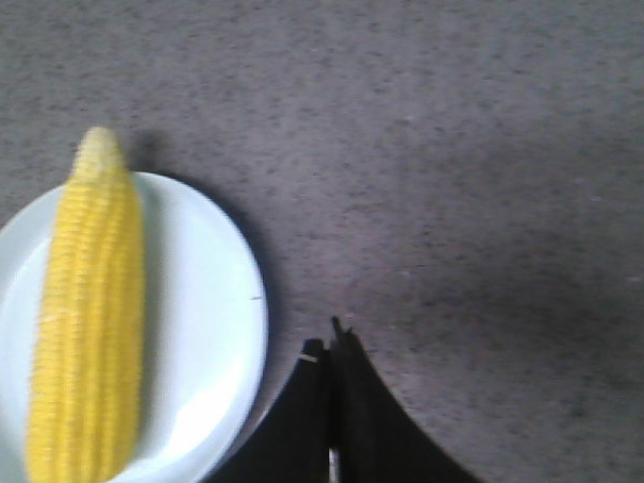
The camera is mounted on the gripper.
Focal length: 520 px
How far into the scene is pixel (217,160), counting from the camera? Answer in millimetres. 309 millimetres.
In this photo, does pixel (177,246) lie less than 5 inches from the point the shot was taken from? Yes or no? no
